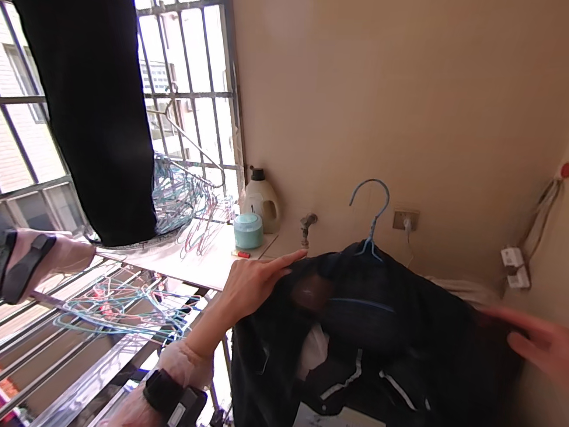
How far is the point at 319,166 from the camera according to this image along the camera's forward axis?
1.253 m

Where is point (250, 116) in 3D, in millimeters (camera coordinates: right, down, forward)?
(-149, -419, 1114)

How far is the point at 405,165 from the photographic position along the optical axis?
121.9 cm

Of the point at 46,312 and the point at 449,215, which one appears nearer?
the point at 46,312

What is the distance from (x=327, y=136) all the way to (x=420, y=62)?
1.609 feet

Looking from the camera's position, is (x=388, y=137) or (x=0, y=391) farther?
(x=388, y=137)

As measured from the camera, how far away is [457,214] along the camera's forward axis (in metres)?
1.114

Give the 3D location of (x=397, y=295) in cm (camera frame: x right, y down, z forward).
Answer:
(16.9, 12.2, 38.5)

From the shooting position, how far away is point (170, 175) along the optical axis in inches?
47.85

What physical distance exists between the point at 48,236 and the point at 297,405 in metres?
0.972

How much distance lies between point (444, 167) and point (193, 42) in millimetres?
1181

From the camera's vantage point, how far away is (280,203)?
1.211 meters

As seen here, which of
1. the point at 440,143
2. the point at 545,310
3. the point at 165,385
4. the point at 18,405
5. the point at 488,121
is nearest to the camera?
the point at 165,385

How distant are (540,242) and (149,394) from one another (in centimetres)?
111.9

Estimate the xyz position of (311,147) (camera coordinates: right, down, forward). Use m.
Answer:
(0.127, -0.313, 1.224)

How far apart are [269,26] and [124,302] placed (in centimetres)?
113.9

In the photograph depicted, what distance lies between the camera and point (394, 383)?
44.9 cm

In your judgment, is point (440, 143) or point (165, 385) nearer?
point (165, 385)

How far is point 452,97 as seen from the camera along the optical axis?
1095 mm

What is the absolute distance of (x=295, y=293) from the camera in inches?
17.12

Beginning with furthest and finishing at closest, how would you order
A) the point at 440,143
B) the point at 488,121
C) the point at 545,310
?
the point at 440,143 → the point at 488,121 → the point at 545,310

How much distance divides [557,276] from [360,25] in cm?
114.0

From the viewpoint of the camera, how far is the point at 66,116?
596 mm
